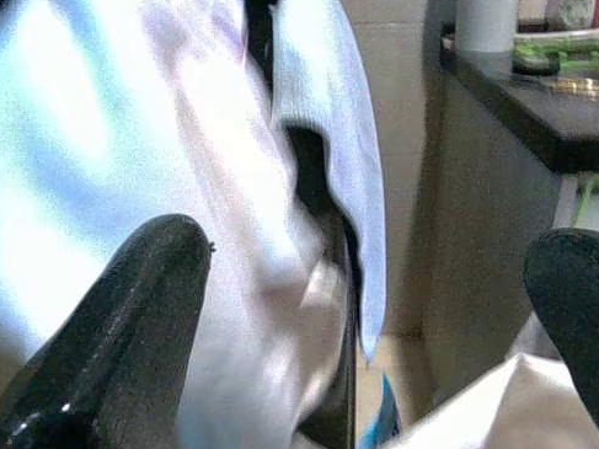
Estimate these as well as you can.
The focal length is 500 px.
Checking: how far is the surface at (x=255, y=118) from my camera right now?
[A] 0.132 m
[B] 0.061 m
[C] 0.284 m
C

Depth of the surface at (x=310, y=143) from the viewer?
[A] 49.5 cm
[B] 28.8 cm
B

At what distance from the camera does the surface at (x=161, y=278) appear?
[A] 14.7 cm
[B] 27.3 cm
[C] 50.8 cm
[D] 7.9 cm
D

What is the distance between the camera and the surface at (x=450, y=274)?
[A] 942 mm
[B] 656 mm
A

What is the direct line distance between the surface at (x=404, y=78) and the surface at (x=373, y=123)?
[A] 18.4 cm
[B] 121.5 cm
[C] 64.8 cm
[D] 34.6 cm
C

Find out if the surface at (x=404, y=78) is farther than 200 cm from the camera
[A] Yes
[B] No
B

